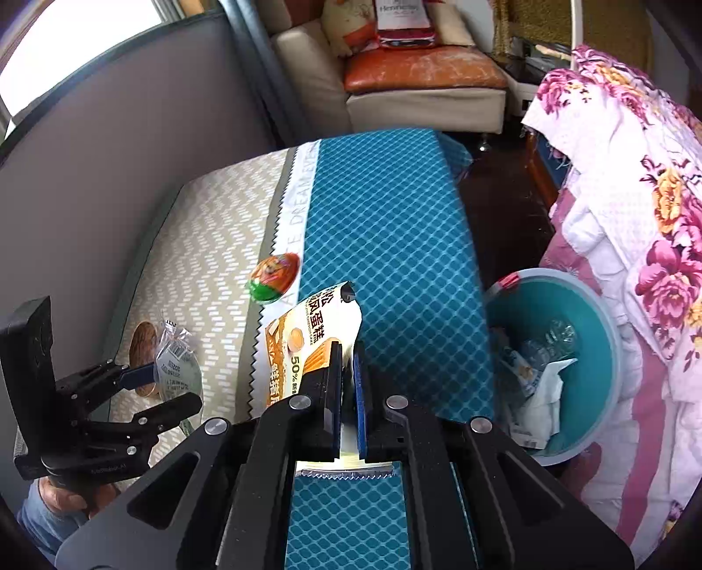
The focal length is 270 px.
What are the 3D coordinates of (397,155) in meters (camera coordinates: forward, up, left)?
(0.358, 0.186, -0.075)

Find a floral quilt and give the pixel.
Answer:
[636, 184]

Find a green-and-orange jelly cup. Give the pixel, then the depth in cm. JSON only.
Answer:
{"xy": [274, 276], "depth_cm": 28.1}

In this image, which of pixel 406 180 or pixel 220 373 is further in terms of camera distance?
pixel 406 180

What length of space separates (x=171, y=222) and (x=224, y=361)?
34.4 cm

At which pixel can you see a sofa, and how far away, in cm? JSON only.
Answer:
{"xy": [421, 83], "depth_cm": 75.8}

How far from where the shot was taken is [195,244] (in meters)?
0.377

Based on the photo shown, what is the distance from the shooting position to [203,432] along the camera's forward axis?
6.2 centimetres

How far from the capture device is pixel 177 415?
5.44 inches

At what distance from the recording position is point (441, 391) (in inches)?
7.91

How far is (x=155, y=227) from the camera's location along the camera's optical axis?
1.495ft

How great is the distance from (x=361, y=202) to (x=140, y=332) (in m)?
0.345

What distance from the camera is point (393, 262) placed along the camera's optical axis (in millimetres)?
272

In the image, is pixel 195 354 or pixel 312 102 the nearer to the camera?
pixel 195 354

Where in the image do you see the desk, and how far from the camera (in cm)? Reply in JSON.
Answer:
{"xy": [395, 228], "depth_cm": 29.5}

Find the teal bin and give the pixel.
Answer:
(610,350)

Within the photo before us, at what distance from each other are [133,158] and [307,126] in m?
0.716

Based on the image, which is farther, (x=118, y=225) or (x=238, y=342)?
(x=118, y=225)

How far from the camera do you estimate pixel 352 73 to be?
82.8cm

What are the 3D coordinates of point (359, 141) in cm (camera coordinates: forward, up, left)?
(39.7, 23.0, -2.2)

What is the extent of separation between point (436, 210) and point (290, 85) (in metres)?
0.907

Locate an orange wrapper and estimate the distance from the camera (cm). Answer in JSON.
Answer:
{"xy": [302, 342], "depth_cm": 16.3}

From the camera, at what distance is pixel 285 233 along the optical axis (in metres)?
0.332
